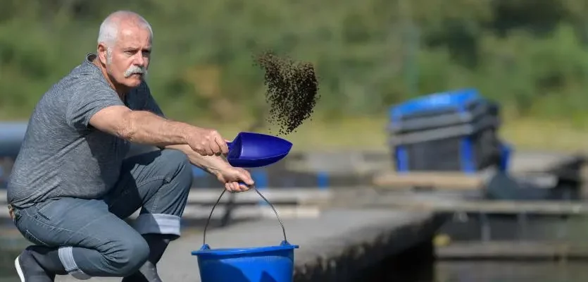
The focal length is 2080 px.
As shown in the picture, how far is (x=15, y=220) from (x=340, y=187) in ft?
84.4

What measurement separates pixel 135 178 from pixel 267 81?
761 mm

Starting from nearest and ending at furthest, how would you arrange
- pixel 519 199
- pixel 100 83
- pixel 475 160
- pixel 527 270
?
pixel 100 83 → pixel 527 270 → pixel 519 199 → pixel 475 160

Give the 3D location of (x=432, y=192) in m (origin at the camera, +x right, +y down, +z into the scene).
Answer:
(1.69, 0.62, 25.34)

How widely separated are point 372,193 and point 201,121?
124 feet

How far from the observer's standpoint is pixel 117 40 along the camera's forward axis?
8.16 m

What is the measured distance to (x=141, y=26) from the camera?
8.17 metres

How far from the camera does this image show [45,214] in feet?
27.7

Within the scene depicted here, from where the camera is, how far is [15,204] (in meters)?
8.60

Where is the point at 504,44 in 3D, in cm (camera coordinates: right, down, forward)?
(725, -333, 7166)

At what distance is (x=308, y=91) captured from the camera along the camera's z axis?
9.24 meters

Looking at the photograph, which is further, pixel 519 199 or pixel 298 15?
pixel 298 15

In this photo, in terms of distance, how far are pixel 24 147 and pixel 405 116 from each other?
22.1m

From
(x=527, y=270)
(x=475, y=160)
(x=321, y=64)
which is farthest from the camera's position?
(x=321, y=64)

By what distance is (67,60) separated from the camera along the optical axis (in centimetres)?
6687

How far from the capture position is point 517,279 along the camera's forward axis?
1787 centimetres

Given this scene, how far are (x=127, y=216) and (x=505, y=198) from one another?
13752 mm

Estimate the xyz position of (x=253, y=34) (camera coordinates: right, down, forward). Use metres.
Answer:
(-1.29, -3.40, 66.76)

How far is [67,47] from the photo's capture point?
68257 mm

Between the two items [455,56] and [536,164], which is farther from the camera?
[455,56]

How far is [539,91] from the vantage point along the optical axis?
6711 centimetres

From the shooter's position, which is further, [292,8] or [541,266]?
[292,8]

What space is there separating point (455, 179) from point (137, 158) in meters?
16.7
